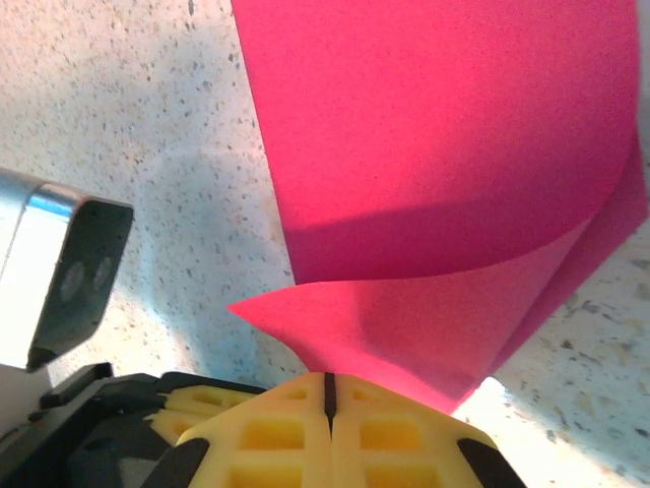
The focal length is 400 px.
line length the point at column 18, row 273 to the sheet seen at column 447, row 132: 4.1 in
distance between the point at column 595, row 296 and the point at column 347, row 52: 3.3 in
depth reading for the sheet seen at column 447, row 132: 3.6 in
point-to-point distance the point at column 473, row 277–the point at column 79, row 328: 4.3 in
